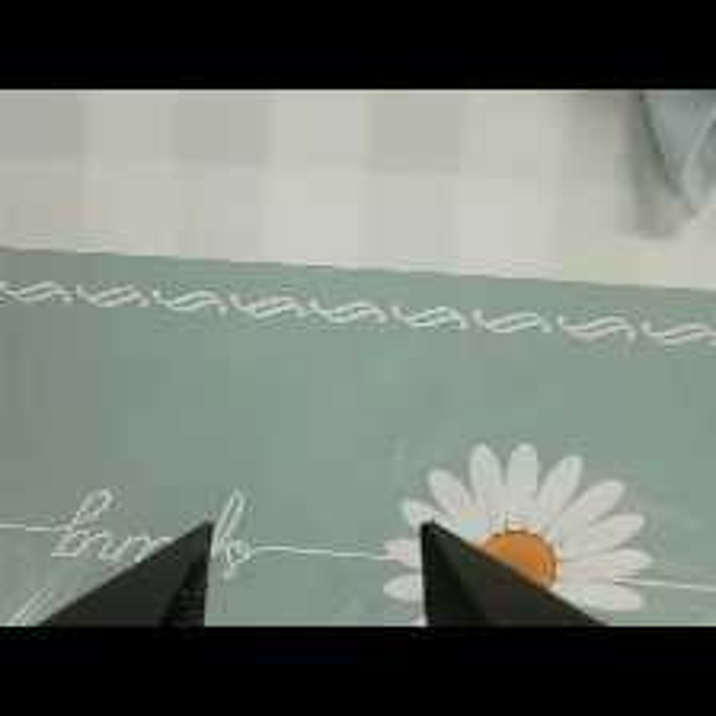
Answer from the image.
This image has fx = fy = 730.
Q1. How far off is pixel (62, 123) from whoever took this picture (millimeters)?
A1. about 313 millimeters

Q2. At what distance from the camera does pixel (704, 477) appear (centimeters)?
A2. about 32.5 centimeters

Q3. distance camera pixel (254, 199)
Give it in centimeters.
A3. about 31.4 centimeters

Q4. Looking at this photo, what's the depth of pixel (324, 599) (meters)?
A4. about 0.354 meters

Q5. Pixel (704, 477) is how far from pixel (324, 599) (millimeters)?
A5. about 181 millimeters

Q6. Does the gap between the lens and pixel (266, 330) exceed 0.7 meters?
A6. no

